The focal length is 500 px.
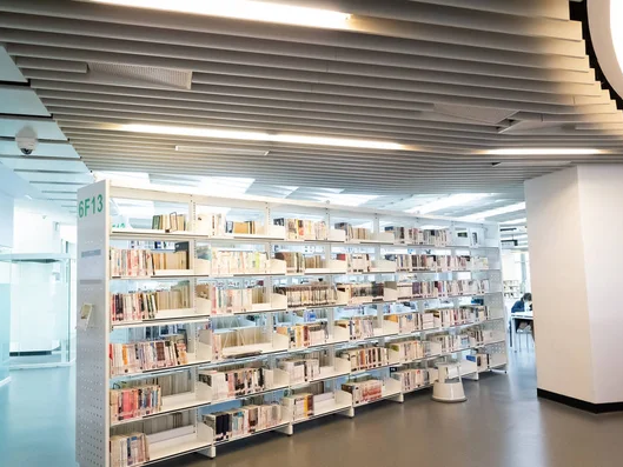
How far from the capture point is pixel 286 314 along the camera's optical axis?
22.4 ft

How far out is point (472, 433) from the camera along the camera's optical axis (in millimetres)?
5692

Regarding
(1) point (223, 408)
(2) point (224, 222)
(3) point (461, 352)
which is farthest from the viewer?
(3) point (461, 352)

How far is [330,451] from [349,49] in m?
4.03

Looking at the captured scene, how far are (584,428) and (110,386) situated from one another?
527 cm

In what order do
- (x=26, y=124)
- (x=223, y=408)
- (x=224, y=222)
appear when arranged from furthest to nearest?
(x=223, y=408), (x=224, y=222), (x=26, y=124)

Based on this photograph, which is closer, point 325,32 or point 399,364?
point 325,32

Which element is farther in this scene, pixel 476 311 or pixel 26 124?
pixel 476 311

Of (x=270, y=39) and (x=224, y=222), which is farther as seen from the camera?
(x=224, y=222)

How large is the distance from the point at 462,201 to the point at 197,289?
706 centimetres

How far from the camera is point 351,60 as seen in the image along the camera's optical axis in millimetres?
3364

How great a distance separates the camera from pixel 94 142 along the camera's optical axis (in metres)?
5.18

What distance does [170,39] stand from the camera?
9.92 feet

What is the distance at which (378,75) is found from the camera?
11.9 ft

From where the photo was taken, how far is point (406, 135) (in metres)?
5.16

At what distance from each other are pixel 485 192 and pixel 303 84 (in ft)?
18.5

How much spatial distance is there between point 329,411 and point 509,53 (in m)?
4.67

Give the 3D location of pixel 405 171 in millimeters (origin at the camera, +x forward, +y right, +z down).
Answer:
(6764, 1280, -848)

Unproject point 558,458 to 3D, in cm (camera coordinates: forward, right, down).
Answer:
(487, 241, 219)

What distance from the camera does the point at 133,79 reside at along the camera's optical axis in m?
3.64

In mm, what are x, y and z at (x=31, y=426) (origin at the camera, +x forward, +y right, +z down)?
(6379, -3623, 2496)

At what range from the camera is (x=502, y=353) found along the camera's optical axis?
919 cm

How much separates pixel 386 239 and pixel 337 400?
8.00 feet
